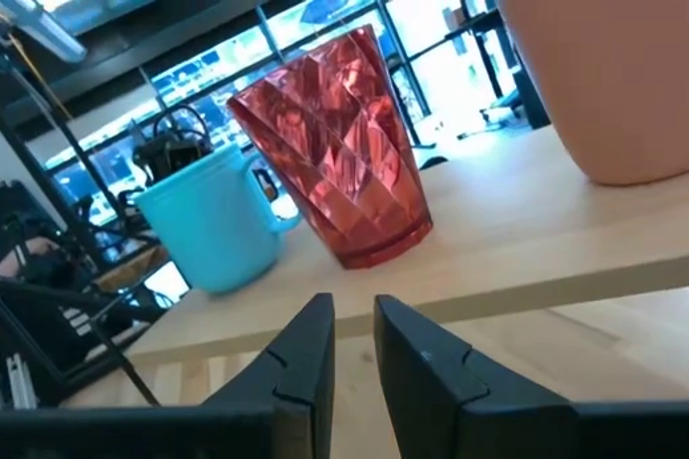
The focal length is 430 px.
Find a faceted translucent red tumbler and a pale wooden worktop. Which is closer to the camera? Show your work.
Faceted translucent red tumbler: pixel (345, 147), depth ~ 21.5 cm
Pale wooden worktop: pixel (644, 347), depth ~ 28.0 cm
Compare the depths: 21.5 < 28.0
Closer: faceted translucent red tumbler
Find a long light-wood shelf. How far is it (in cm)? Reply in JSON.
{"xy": [591, 246], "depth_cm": 15.7}
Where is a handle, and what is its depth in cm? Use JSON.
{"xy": [281, 222], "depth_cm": 31.8}
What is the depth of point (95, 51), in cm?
425.8
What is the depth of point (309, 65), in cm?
20.3
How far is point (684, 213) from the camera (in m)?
0.15
